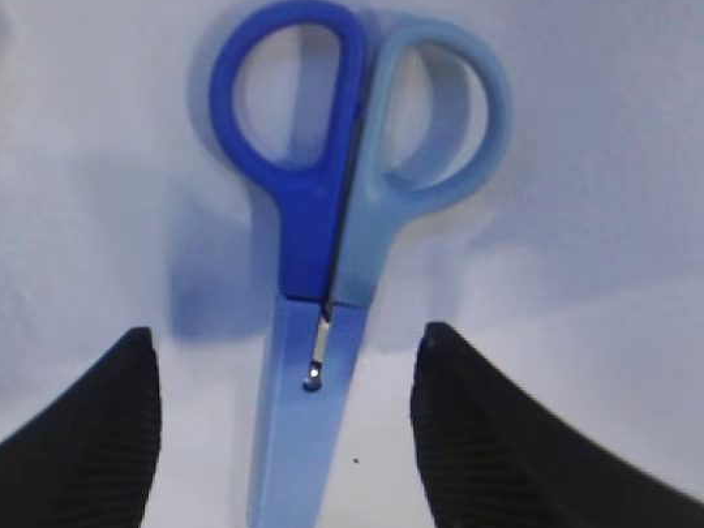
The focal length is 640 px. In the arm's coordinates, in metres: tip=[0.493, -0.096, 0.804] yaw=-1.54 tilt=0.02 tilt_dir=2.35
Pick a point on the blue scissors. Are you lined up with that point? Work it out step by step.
Blue scissors: at (329, 260)
Where the gripper would land: (283, 327)
Gap right in the image: about 0.009 m
Gap up in the image: about 0.014 m
Image right, in the arm's axes = (cos(yaw), sin(yaw)) = (cos(-1.54), sin(-1.54)) = (0.031, -1.000)
Image up, in the arm's axes = (-sin(yaw), cos(yaw)) = (1.000, 0.031)
Move = gap right * image right + gap up * image up = 0.009 * (0.031, -1.000) + 0.014 * (1.000, 0.031) = (0.014, -0.009) m
New position = tip + move = (0.493, -0.096) + (0.014, -0.009) = (0.507, -0.105) m
Length of the move = sqrt(0.014^2 + (-0.009)^2) = 0.017 m
Lined up (within 0.02 m)? 0.017 < 0.02, so yes
